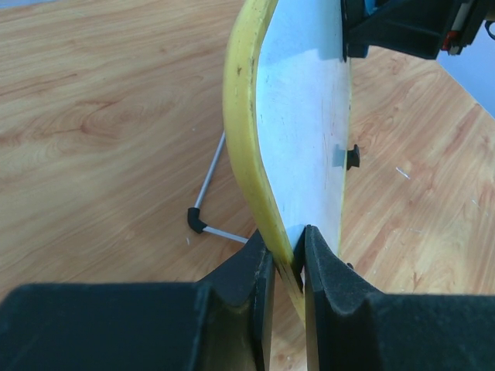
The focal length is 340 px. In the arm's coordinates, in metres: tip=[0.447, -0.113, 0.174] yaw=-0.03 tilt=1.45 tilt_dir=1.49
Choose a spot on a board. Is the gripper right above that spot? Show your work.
Board: pixel (286, 67)
Going straight down, the gripper lands at: (289, 230)
Error right in the image: about -0.023 m
Error up in the image: about 0.038 m
Image right, in the arm's axes = (cos(yaw), sin(yaw)) = (cos(-0.03), sin(-0.03)) = (1.000, -0.030)
Image up, in the arm's axes = (-sin(yaw), cos(yaw)) = (0.030, 1.000)
Move = error right * image right + error up * image up = -0.023 * (1.000, -0.030) + 0.038 * (0.030, 1.000) = (-0.022, 0.039) m
Goal = tip + move = (0.447, -0.113) + (-0.022, 0.039) = (0.425, -0.074) m
Distance to move = sqrt((-0.022)^2 + 0.039^2) = 0.045 m
Lined up (within 0.02 m)? 0.045 >= 0.02, so no
